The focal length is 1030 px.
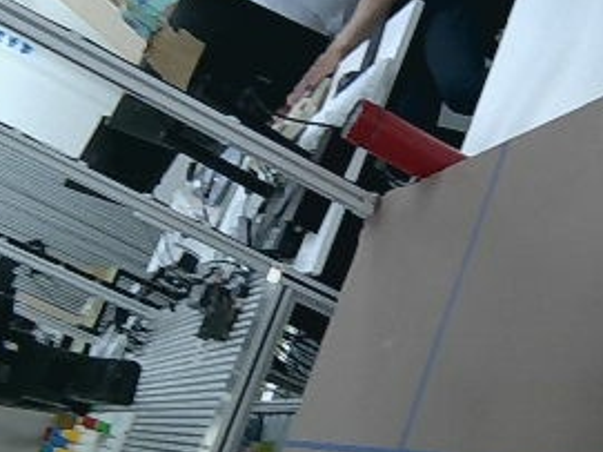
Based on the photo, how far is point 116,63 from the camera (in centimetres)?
153.2

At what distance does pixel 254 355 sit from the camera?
2.087m

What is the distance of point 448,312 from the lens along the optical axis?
47.13 inches

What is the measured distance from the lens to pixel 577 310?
924 millimetres

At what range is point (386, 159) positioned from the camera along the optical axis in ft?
4.920

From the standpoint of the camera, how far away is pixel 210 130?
1560mm

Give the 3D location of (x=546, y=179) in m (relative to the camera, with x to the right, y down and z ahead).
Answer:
(0.269, -0.052, 1.114)

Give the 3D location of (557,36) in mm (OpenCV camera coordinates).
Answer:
(379, -280, 1512)

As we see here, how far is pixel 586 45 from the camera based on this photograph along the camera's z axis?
1392 mm

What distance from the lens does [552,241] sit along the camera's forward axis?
102.9 centimetres

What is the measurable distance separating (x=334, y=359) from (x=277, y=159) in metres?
0.321

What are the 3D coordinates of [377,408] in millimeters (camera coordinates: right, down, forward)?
(94, 227, 1264)

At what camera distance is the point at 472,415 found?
40.31 inches

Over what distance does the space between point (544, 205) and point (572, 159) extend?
5.8 cm
